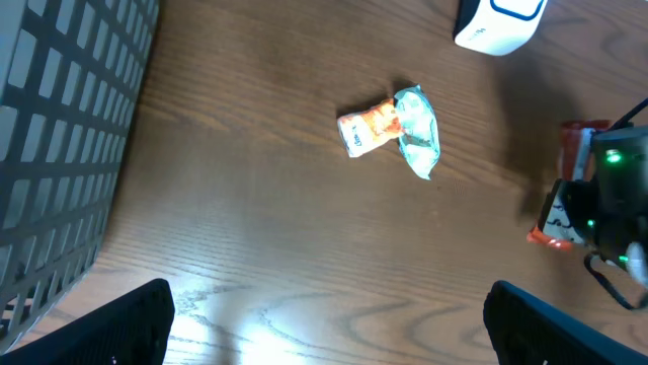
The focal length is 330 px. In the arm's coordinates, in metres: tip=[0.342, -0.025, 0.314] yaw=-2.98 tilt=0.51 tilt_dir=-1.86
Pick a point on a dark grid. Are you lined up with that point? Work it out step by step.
Dark grid: pixel (57, 183)
Where the gripper would land: (262, 209)
Gap right in the image ≈ -0.140 m
Gap up in the image ≈ 0.032 m
Image right, in the arm's axes = (cos(yaw), sin(yaw)) = (cos(-2.98), sin(-2.98)) = (-0.987, -0.161)
Image up, in the arm's axes = (-sin(yaw), cos(yaw)) = (0.161, -0.987)
Move = gap right × image right + gap up × image up = -0.140 × (-0.987, -0.161) + 0.032 × (0.161, -0.987) = (0.143, -0.009) m
Target = tip + move = (0.342, -0.025) + (0.143, -0.009) = (0.485, -0.034) m
Length of the move = √(0.143² + (-0.009)²) = 0.143 m
Lined up (within 0.02 m)? 0.143 ≥ 0.02, so no
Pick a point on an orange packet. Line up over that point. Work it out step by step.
Orange packet: pixel (370, 127)
Where the gripper would land: (262, 209)
Gap right in the image ≈ 0.124 m
Gap up in the image ≈ 0.102 m
Image right, in the arm's axes = (cos(yaw), sin(yaw)) = (cos(-2.98), sin(-2.98)) = (-0.987, -0.161)
Image up, in the arm's axes = (-sin(yaw), cos(yaw)) = (0.161, -0.987)
Move = gap right × image right + gap up × image up = 0.124 × (-0.987, -0.161) + 0.102 × (0.161, -0.987) = (-0.106, -0.121) m
Target = tip + move = (0.342, -0.025) + (-0.106, -0.121) = (0.236, -0.146) m
Length of the move = √((-0.106)² + (-0.121)²) = 0.161 m
Lined up to begin with (within 0.02 m)? 0.161 ≥ 0.02, so no
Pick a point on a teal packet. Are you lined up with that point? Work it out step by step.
Teal packet: pixel (419, 138)
Where the gripper would land: (262, 209)
Gap right in the image ≈ 0.189 m
Gap up in the image ≈ 0.092 m
Image right, in the arm's axes = (cos(yaw), sin(yaw)) = (cos(-2.98), sin(-2.98)) = (-0.987, -0.161)
Image up, in the arm's axes = (-sin(yaw), cos(yaw)) = (0.161, -0.987)
Move = gap right × image right + gap up × image up = 0.189 × (-0.987, -0.161) + 0.092 × (0.161, -0.987) = (-0.172, -0.121) m
Target = tip + move = (0.342, -0.025) + (-0.172, -0.121) = (0.170, -0.146) m
Length of the move = √((-0.172)² + (-0.121)²) = 0.210 m
Lined up (within 0.02 m)? 0.210 ≥ 0.02, so no
